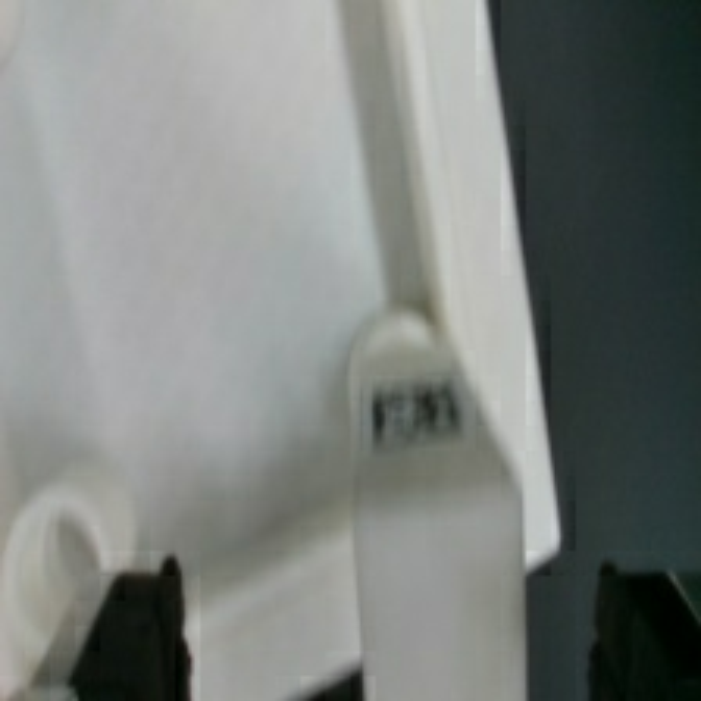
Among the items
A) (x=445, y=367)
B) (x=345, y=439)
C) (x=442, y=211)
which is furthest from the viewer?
(x=345, y=439)

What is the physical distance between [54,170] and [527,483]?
173 millimetres

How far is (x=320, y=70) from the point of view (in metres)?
0.177

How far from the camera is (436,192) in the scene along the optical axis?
161mm

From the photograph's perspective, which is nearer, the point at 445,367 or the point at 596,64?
the point at 445,367

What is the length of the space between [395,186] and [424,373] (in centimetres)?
5.8

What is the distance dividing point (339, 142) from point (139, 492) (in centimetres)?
10.2

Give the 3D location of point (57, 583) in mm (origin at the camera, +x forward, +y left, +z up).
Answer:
(167, 100, -45)

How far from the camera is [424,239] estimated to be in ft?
0.572

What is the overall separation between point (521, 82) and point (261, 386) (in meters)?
0.119

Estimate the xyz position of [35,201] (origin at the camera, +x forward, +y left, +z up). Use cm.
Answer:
(16.9, 10.9, 2.8)

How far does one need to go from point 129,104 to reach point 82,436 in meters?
0.068

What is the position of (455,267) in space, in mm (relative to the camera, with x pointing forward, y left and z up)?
(163, -33, 14)

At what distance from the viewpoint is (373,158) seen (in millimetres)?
182

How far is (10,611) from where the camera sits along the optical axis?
159mm

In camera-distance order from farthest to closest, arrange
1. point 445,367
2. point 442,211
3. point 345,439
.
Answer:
point 345,439 > point 442,211 > point 445,367

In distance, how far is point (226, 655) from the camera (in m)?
0.161

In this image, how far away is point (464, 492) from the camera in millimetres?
90

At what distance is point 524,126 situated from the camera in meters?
0.192

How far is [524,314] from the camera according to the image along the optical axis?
16.7cm

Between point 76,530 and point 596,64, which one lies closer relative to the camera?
point 76,530

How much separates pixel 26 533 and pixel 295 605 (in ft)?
0.290
